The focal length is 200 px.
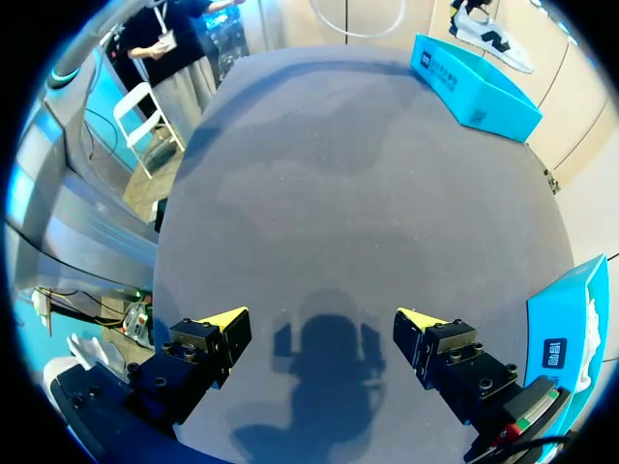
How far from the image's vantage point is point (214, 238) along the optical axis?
0.901 ft

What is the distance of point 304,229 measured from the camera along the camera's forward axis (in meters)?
0.27

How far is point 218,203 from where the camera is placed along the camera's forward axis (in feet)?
0.97

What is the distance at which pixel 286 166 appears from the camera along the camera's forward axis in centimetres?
31.2

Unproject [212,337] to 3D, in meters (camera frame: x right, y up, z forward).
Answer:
(-0.044, -0.040, 0.065)

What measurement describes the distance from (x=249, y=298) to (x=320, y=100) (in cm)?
41.9

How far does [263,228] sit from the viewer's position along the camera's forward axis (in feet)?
0.91

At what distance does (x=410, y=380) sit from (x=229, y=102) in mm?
678

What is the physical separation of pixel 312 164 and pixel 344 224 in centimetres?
11.6

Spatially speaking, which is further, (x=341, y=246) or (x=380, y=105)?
(x=380, y=105)

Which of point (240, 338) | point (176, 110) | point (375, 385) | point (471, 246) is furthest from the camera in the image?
point (176, 110)

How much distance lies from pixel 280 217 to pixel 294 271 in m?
0.08

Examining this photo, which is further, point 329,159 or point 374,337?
point 329,159

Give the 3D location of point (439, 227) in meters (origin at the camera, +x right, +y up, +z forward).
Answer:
(0.172, 0.015, 0.266)

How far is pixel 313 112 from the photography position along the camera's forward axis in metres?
0.36

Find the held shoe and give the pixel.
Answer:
[488,25]

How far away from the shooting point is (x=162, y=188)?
51.01 inches

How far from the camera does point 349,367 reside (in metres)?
0.21
